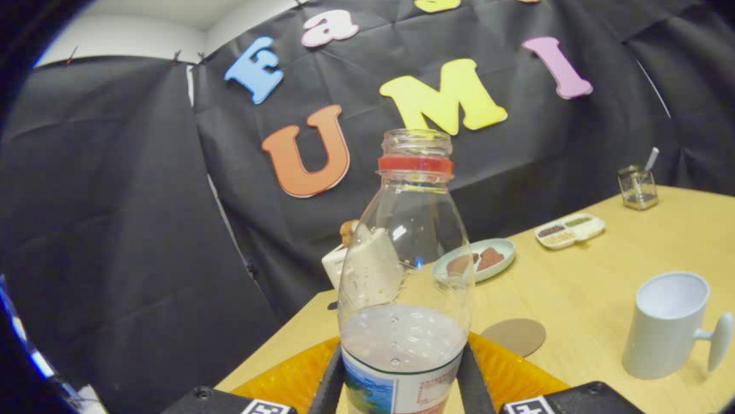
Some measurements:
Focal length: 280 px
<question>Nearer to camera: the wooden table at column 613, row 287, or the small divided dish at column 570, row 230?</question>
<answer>Going with the wooden table.</answer>
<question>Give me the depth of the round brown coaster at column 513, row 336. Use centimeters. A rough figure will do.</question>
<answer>Somewhere near 30cm.</answer>
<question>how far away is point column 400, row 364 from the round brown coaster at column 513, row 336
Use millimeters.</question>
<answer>I get 297mm.</answer>
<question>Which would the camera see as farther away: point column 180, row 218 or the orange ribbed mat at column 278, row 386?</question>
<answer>Point column 180, row 218 is more distant.</answer>
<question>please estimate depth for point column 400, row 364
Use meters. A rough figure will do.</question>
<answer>About 0.09m from the camera.</answer>
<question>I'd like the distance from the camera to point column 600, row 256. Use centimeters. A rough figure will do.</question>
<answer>I'd estimate 37cm.</answer>
